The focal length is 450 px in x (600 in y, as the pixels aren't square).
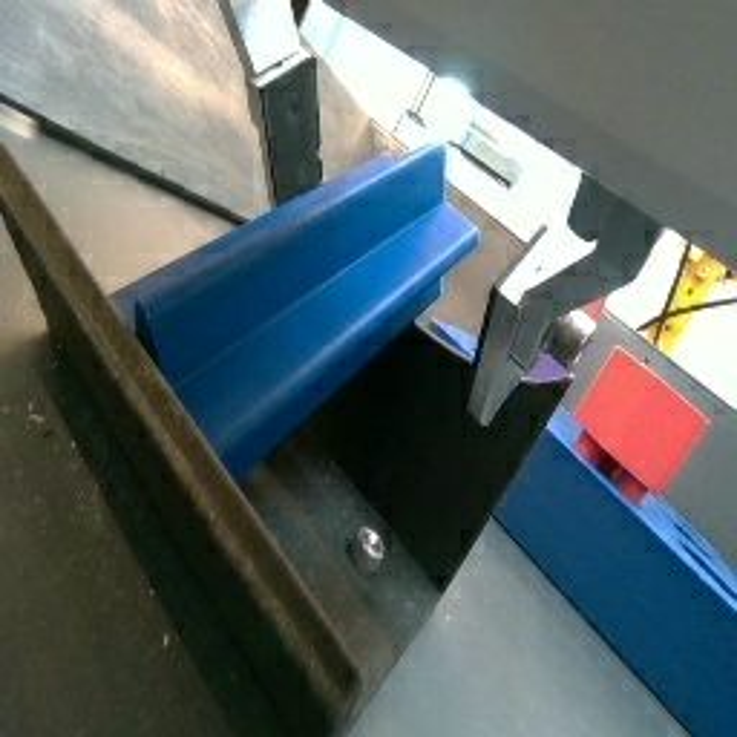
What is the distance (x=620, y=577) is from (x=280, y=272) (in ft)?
0.72

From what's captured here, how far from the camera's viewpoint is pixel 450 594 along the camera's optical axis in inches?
6.71

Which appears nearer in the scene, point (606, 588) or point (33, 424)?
point (33, 424)

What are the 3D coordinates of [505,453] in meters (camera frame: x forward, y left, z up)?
(0.143, -0.046, -0.020)

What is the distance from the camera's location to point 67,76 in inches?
10.08

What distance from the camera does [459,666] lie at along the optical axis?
142 mm

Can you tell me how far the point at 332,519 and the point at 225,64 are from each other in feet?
1.15

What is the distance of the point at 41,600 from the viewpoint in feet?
0.26

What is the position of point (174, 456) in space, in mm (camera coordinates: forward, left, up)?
(71, 30, -11)

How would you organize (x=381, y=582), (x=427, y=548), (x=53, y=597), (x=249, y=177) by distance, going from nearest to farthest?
(x=53, y=597) → (x=381, y=582) → (x=427, y=548) → (x=249, y=177)

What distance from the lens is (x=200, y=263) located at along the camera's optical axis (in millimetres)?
98

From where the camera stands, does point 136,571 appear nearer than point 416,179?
Yes

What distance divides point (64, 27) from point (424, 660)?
0.31m

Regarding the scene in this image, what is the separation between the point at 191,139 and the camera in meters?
0.34

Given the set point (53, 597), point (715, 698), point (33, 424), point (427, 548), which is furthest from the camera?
point (715, 698)

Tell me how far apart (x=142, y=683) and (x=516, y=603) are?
0.545 feet

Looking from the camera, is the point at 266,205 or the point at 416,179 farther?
the point at 266,205

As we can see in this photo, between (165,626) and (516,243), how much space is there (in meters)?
0.56

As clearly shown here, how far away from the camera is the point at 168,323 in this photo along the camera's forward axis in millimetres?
93

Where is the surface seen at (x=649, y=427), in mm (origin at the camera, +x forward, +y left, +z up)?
(244, -159, -24)

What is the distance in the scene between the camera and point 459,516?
0.492 ft

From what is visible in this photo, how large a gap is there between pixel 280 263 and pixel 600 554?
0.21m

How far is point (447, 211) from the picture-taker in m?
0.15
